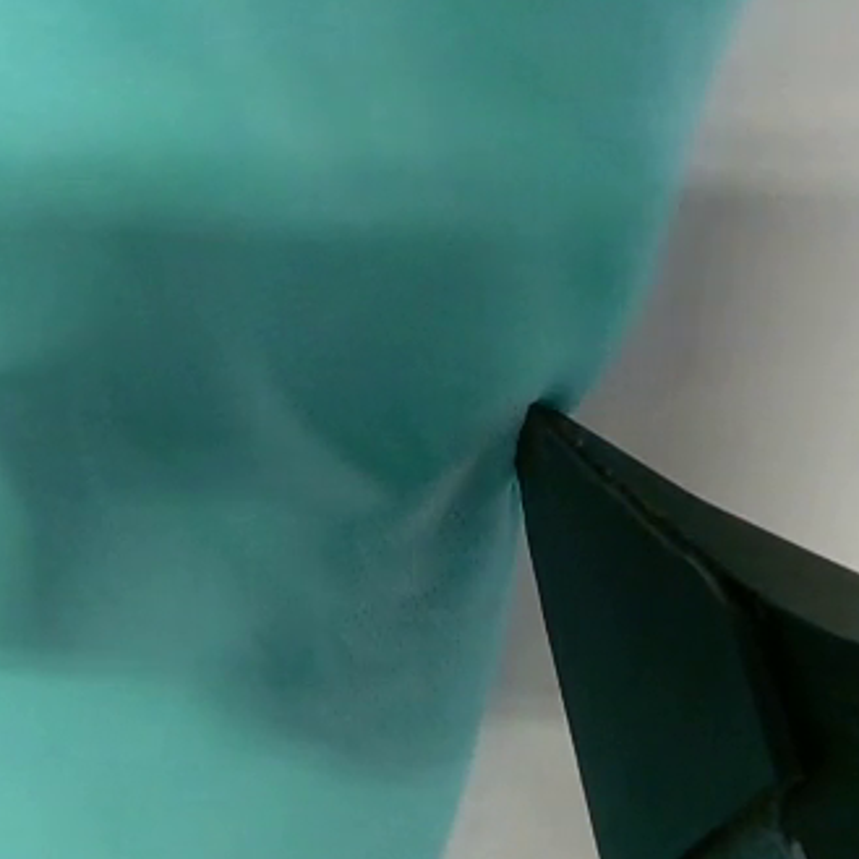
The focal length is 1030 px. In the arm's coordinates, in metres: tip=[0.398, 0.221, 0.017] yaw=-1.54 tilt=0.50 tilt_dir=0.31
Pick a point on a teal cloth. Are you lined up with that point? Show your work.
Teal cloth: at (173, 77)
Spot straight below the gripper: (249, 423)
Offset right in the picture ~ -0.010 m
Offset up in the picture ~ 0.050 m
Picture right, in the arm's axes = (cos(yaw), sin(yaw)) = (cos(-1.54), sin(-1.54)) = (0.031, -1.000)
Picture up, in the arm's axes = (-sin(yaw), cos(yaw)) = (1.000, 0.031)
Move = offset right * picture right + offset up * picture up = -0.010 * (0.031, -1.000) + 0.050 * (1.000, 0.031) = (0.050, 0.012) m
New position = tip + move = (0.398, 0.221) + (0.050, 0.012) = (0.448, 0.233) m
Distance to move = sqrt(0.050**2 + 0.012**2) = 0.051 m
Lined up (within 0.02 m)? 0.051 >= 0.02, so no
